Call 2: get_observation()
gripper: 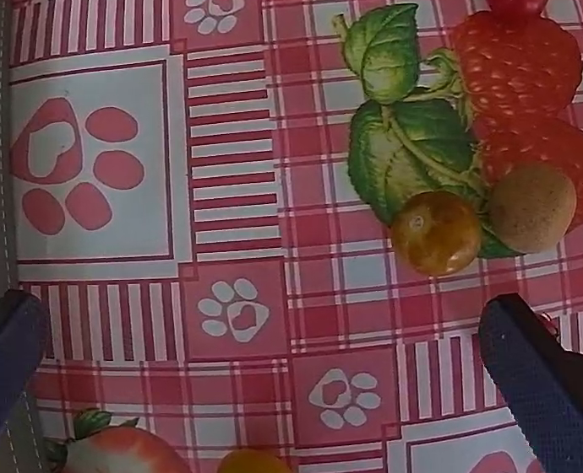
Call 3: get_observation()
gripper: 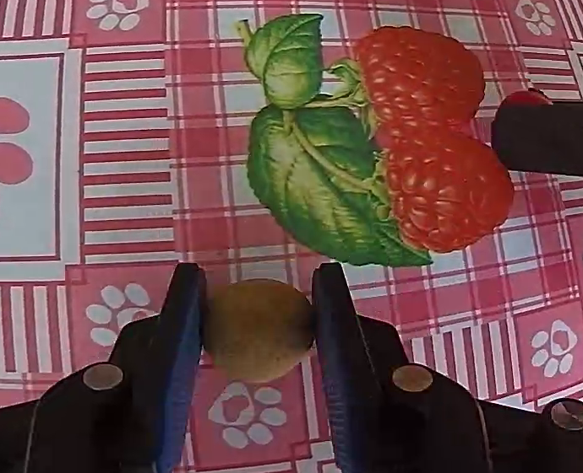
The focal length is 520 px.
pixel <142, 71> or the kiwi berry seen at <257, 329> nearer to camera Between the kiwi berry seen at <257, 329> and pixel <142, 71>, the nearer to the camera turns out to be the kiwi berry seen at <257, 329>.
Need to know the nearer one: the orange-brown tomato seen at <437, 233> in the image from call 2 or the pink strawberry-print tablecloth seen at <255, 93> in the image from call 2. Weighing the orange-brown tomato seen at <437, 233> in the image from call 2 against the pink strawberry-print tablecloth seen at <255, 93> in the image from call 2 for camera distance, the nearer is the orange-brown tomato.
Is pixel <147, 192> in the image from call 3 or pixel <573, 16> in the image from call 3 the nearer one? Weighing pixel <147, 192> in the image from call 3 against pixel <573, 16> in the image from call 3 for camera distance, the nearer is pixel <147, 192> in the image from call 3.
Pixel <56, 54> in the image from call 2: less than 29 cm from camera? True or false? True.
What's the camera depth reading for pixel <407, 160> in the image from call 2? Pixel <407, 160> in the image from call 2 is at a depth of 14.9 cm.
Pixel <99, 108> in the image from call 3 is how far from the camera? Pixel <99, 108> in the image from call 3 lies at roughly 13.8 cm from the camera.
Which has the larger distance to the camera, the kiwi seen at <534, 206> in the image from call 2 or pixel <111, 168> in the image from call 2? Comparing the kiwi seen at <534, 206> in the image from call 2 with pixel <111, 168> in the image from call 2, the object at greater depth is pixel <111, 168> in the image from call 2.
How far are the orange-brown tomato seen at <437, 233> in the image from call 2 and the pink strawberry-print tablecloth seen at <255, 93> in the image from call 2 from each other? In the real scene, the orange-brown tomato seen at <437, 233> in the image from call 2 and the pink strawberry-print tablecloth seen at <255, 93> in the image from call 2 are separated by 6.8 cm, point to point.
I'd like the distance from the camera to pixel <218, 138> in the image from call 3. The estimated depth of pixel <218, 138> in the image from call 3 from the camera is 14.3 cm.
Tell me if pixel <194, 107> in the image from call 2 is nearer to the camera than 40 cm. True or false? True.
